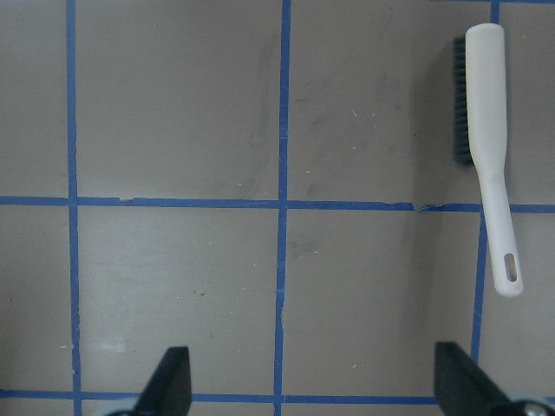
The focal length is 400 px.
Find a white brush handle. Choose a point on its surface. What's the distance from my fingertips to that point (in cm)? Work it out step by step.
Where the fingertips would meet: at (309, 354), depth ≈ 16.0 cm
White brush handle: at (486, 95), depth ≈ 40.9 cm
Forward = object depth − fingertip depth = 40.9 − 16.0 = 24.9 cm
Right of the fingertips ≈ 20.0 cm
Down from the fingertips ≈ -17.4 cm
Straight-line distance = √(forward² + right² + down²) = √(24.9² + 20.0² + (-17.4)²) = 36.4 cm
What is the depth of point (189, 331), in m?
0.484
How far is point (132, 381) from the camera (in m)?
0.490
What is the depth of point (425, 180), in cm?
46.8
